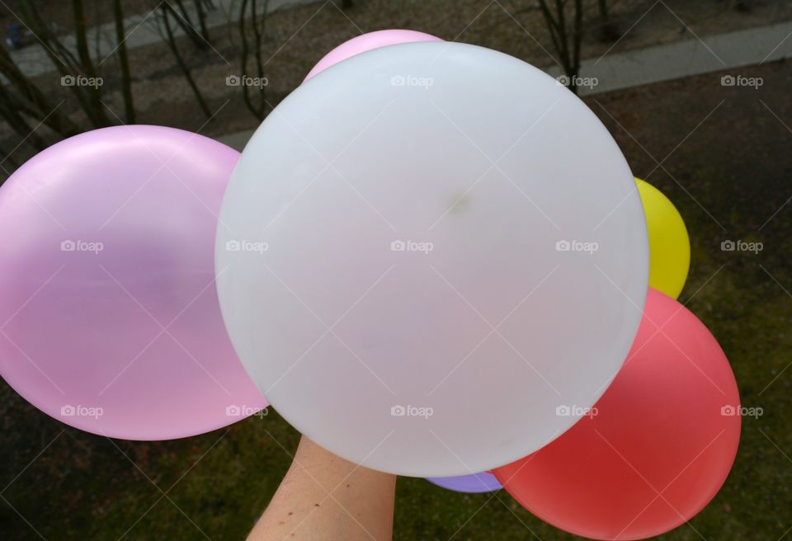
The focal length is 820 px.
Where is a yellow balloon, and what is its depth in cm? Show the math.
Position in the image: (665, 241)
Opposite edges: (645, 181), (676, 298)
Size in the image = √((676 − 645)² + (298 − 181)²) = 121 px
Actual size ≈ 10.1 cm
Depth = focal length × actual size ÷ size in the image = 820 × 10.1 ÷ 121 = 68.4 cm
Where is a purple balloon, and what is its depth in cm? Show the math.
Position in the image: (469, 482)
Opposite edges: (426, 480), (500, 483)
Size in the image = √((500 − 426)² + (483 − 480)²) = 74 px
Actual size ≈ 6.7 cm
Depth = focal length × actual size ÷ size in the image = 820 × 6.7 ÷ 74 = 74.2 cm
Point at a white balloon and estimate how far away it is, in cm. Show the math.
Position in the image: (431, 260)
Opposite edges: (427, 42), (437, 474)
Size in the image = √((437 − 427)² + (474 − 42)²) = 432 px
Actual size ≈ 23.4 cm
Depth = focal length × actual size ÷ size in the image = 820 × 23.4 ÷ 432 = 44.4 cm
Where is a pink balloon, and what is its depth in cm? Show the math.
Position in the image: (367, 46)
Opposite edges: (303, 81), (436, 36)
Size in the image = √((436 − 303)² + (81 − 36)²) = 140 px
Actual size ≈ 10.8 cm
Depth = focal length × actual size ÷ size in the image = 820 × 10.8 ÷ 140 = 63.3 cm
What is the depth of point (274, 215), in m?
0.44
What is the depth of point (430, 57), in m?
0.47
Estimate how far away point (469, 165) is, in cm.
43.7
